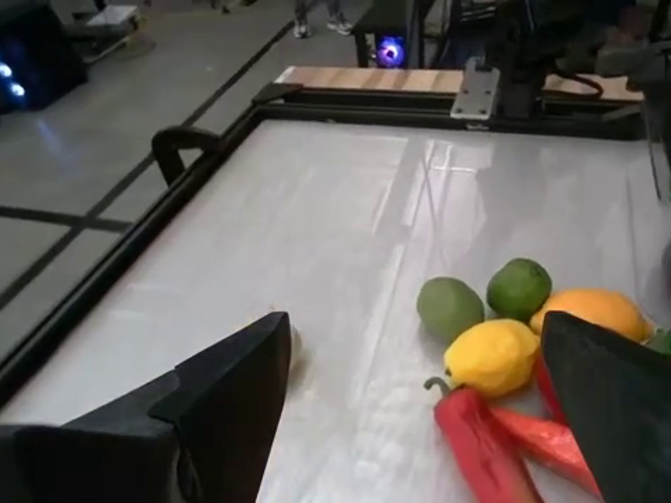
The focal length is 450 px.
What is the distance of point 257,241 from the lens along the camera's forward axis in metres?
0.479

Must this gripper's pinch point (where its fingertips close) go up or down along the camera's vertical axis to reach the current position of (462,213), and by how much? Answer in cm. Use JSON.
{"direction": "up", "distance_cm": 6.0}

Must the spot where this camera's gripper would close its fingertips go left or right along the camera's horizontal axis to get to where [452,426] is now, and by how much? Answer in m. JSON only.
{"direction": "right", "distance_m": 0.053}

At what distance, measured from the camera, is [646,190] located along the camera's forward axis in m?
0.442

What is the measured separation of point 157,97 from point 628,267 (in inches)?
117.68

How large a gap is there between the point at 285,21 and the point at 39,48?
1662 millimetres

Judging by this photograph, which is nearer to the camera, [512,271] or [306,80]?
[512,271]

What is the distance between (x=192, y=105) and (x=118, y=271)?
8.106ft

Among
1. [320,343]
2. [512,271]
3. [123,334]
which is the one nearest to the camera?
[512,271]

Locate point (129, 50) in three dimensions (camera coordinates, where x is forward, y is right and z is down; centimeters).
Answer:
(356.0, -154.8, -151.7)

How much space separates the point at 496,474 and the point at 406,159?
381mm

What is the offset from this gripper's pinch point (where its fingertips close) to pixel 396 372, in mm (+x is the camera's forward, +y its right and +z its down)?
(234, 27, 72)

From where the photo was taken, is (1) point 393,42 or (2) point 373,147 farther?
(1) point 393,42

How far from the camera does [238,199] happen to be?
537 millimetres

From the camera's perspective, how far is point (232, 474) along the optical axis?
0.077 metres

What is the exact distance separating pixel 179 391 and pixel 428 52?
2.436 m

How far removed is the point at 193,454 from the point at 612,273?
0.406 m

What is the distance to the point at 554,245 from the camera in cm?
40.9

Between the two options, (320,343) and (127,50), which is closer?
(320,343)

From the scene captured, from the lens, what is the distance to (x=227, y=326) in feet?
1.319

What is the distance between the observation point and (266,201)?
527 mm

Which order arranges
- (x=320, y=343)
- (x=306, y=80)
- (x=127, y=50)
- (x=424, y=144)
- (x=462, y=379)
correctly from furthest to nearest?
(x=127, y=50)
(x=306, y=80)
(x=424, y=144)
(x=320, y=343)
(x=462, y=379)

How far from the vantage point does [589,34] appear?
475 mm

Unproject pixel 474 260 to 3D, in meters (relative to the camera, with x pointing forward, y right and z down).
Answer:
(0.412, 0.130, 0.008)

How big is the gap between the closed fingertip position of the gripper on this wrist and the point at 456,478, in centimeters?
22.0

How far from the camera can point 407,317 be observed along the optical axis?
377 millimetres

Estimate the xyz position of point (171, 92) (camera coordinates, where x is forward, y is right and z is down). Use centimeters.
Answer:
(287.8, -100.1, -97.6)
